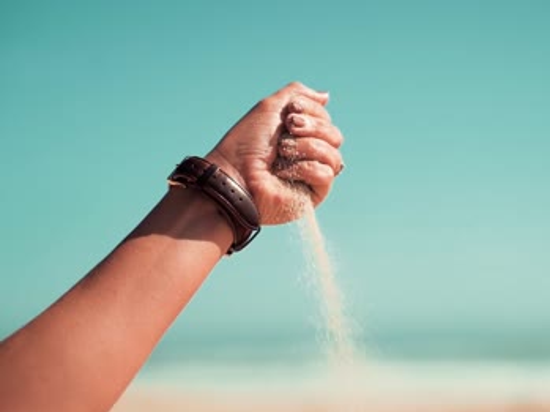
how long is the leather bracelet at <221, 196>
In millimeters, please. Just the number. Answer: 63
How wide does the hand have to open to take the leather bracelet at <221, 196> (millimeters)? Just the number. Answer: 17
